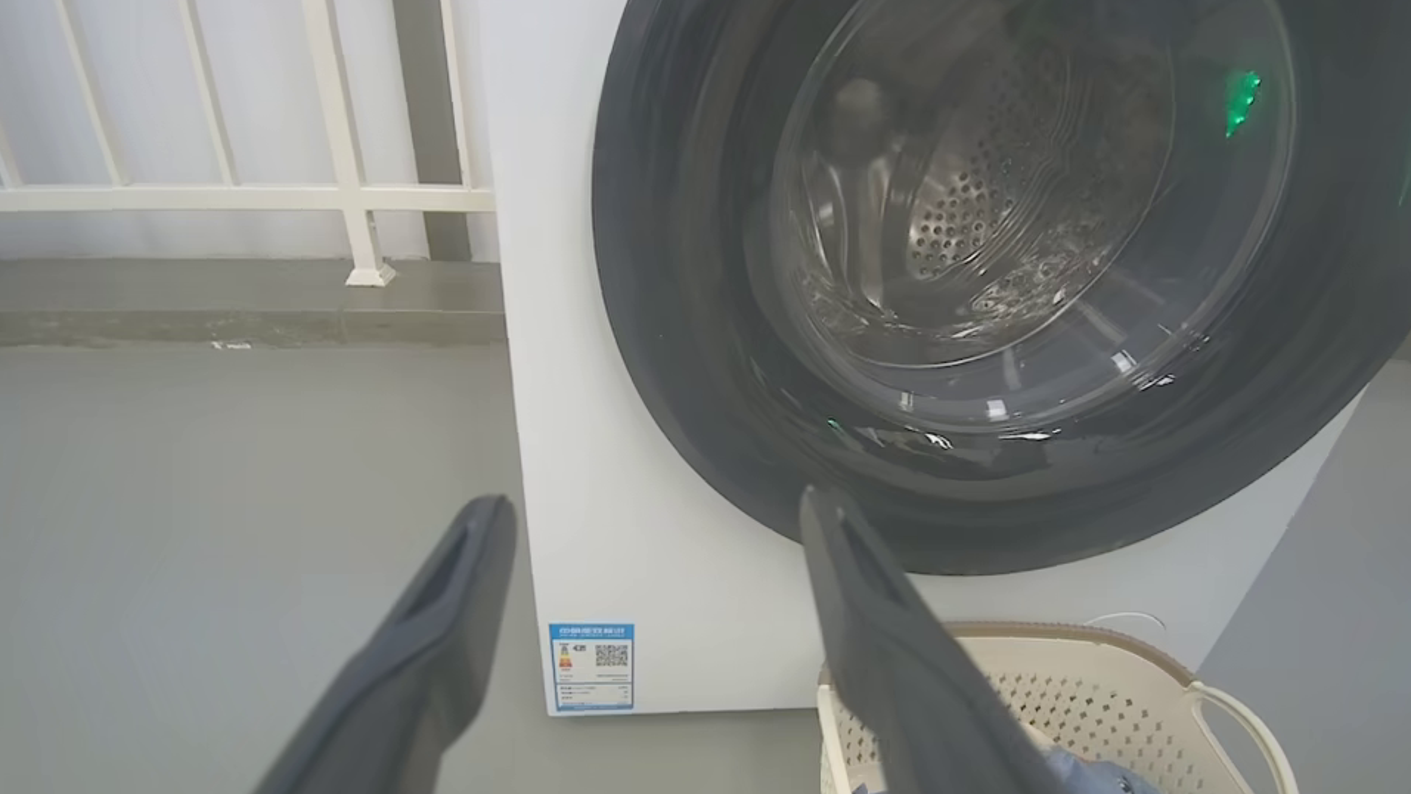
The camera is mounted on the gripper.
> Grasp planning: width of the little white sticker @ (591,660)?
around 0.061 m
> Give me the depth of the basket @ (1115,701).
around 0.551 m
